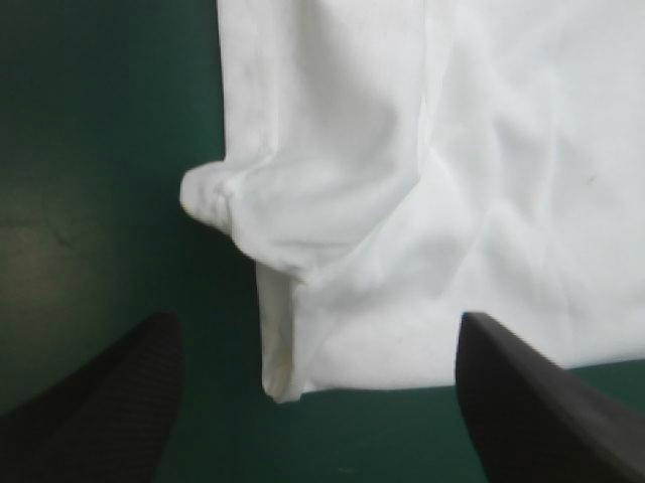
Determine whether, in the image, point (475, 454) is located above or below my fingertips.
Point (475, 454) appears below the fingertips in the image.
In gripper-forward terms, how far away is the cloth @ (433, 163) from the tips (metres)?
In the gripper's forward direction, the gap from the tips to the cloth @ (433, 163) measures 0.090 m.
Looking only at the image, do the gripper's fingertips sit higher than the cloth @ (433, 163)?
No.
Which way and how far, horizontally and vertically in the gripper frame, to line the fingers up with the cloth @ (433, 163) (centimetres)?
To line the gripper up with the cloth @ (433, 163) in its own frame, it should move 4.5 cm right and 2.2 cm up.
